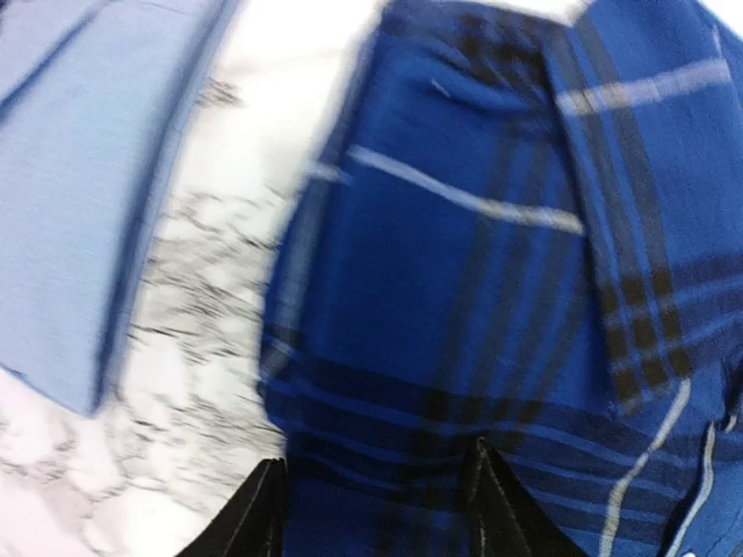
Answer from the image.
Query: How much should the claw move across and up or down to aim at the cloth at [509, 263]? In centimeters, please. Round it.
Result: 5 to the right and 3 up
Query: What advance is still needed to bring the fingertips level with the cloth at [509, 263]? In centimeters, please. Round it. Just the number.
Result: 6
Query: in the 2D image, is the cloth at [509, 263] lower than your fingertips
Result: no
